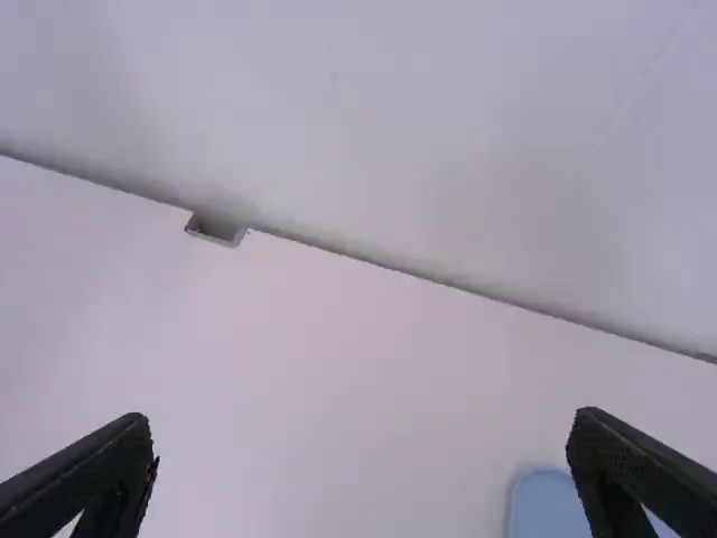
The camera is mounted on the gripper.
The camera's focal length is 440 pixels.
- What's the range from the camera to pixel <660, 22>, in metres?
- The estimated depth of pixel <660, 22> from the camera is 0.257m.
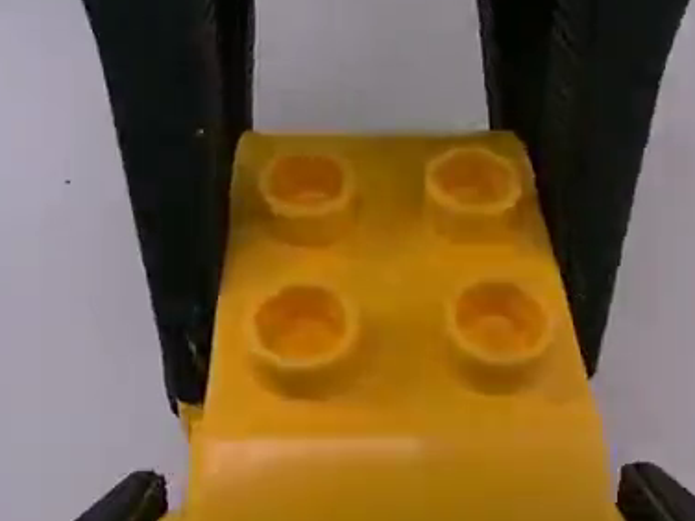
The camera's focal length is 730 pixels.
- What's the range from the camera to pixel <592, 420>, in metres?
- The estimated depth of pixel <592, 420> from the camera is 0.060m.
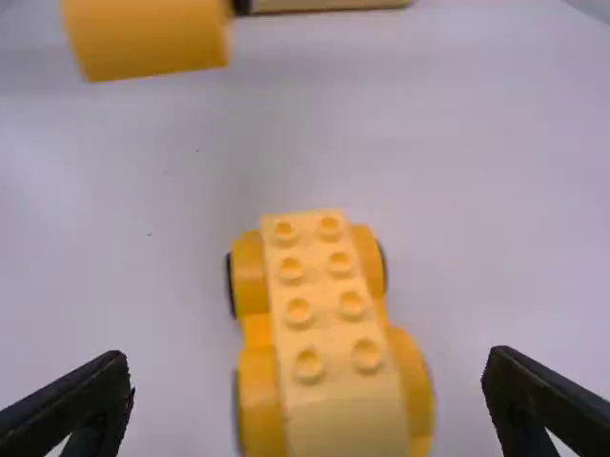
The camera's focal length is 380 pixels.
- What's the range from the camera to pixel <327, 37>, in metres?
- The estimated depth of pixel <327, 37> from the camera is 0.362m.
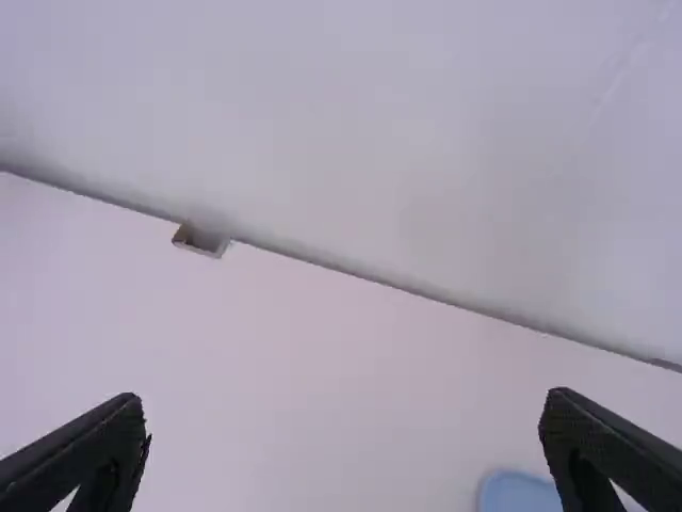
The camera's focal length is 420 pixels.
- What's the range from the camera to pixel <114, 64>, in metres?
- The estimated depth of pixel <114, 64> from the camera is 0.381m.
